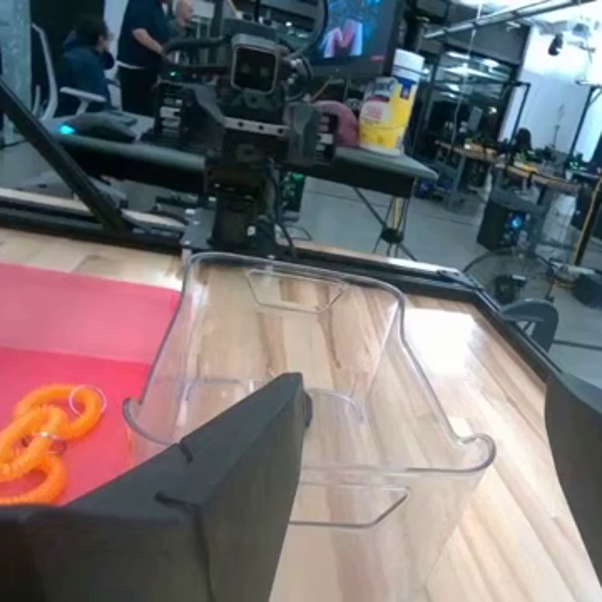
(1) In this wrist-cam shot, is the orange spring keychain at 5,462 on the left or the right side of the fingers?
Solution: Left
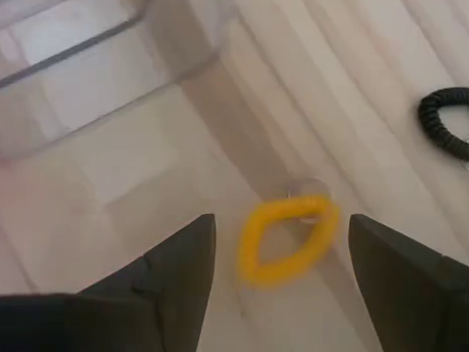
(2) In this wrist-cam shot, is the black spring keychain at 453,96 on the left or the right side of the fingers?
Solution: Right
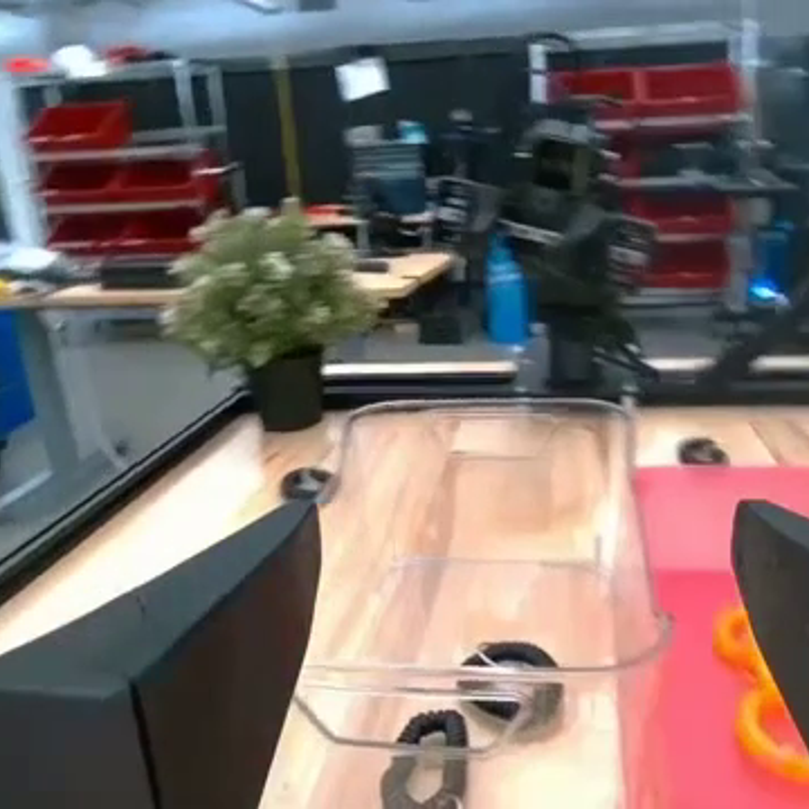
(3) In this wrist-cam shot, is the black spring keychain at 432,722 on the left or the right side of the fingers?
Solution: Left
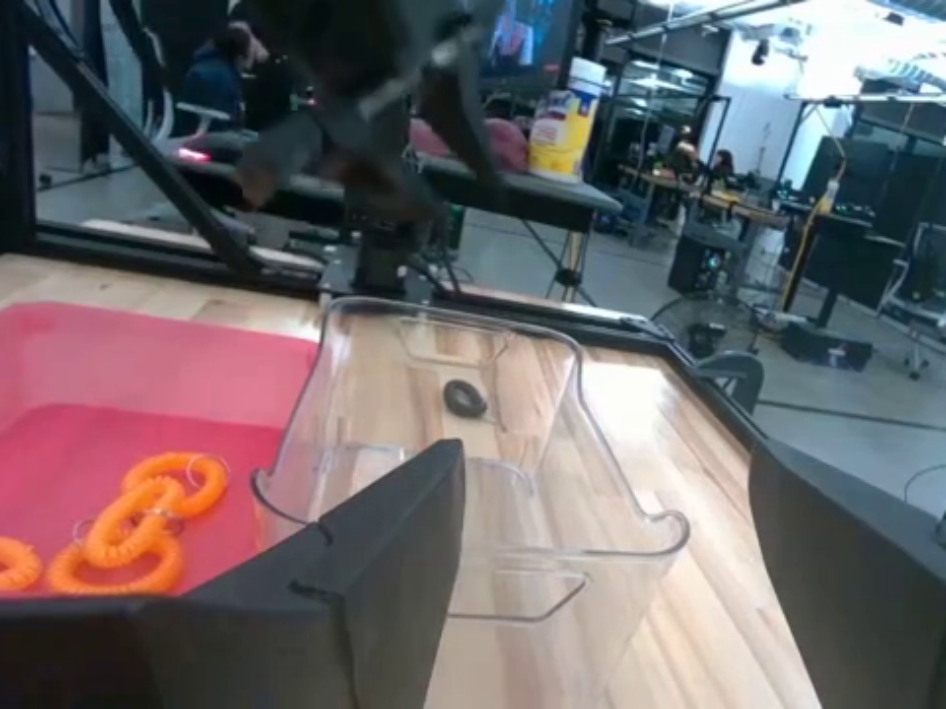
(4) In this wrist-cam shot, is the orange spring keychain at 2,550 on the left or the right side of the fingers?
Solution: Left
